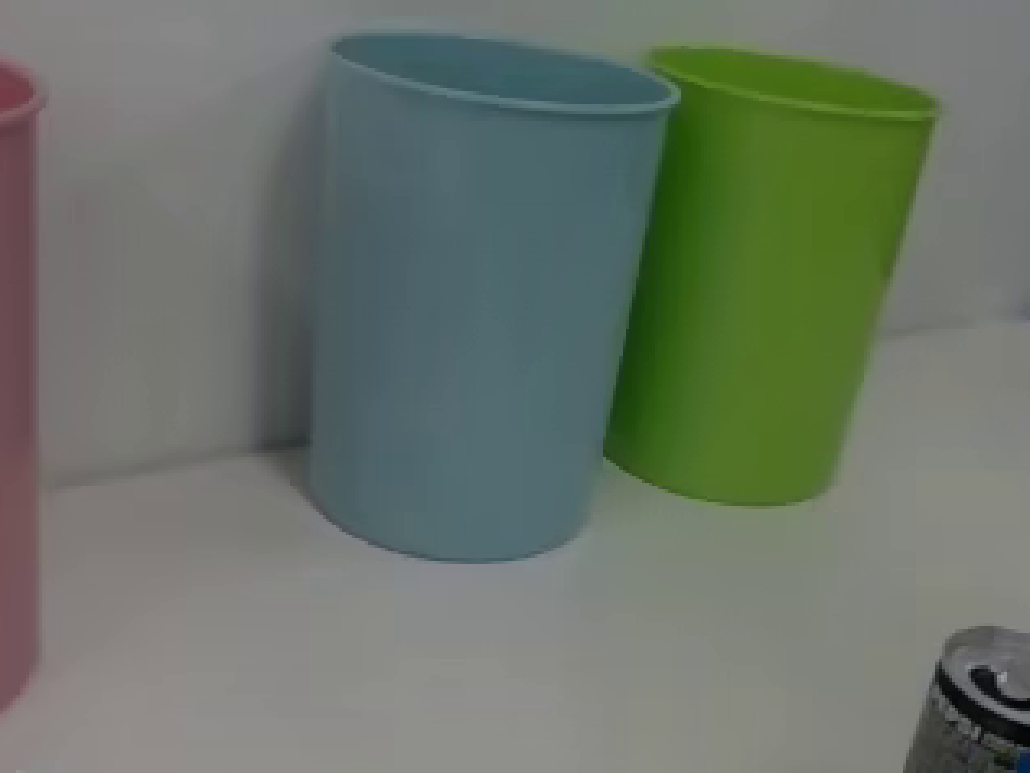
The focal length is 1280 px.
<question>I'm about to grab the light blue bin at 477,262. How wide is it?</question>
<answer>approx. 0.137 m</answer>
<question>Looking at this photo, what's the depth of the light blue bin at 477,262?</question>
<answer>approx. 0.517 m</answer>
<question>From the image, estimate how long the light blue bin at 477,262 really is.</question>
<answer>approx. 0.249 m</answer>
